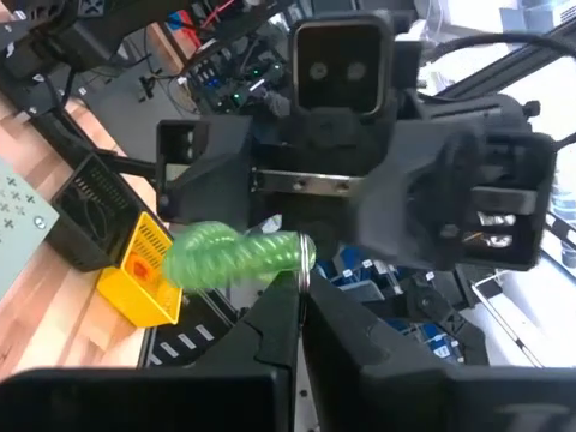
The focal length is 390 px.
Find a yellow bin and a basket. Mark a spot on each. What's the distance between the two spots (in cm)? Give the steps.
Yellow bin: pixel (141, 294), depth ~ 49.7 cm
Basket: pixel (96, 204), depth ~ 57.7 cm
Gap in the image plane ~ 15.0 cm
Depth gap = 57.7 - 49.7 = 8.0 cm
Straight-line distance = sqrt(gap in the image plane**2 + depth gap**2) = sqrt(15.0**2 + 8.0**2) = 17.0 cm
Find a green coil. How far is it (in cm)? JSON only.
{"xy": [216, 257], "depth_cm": 10.4}
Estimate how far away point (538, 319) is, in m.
2.991
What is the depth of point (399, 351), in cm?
6.3
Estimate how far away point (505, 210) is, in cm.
16.2
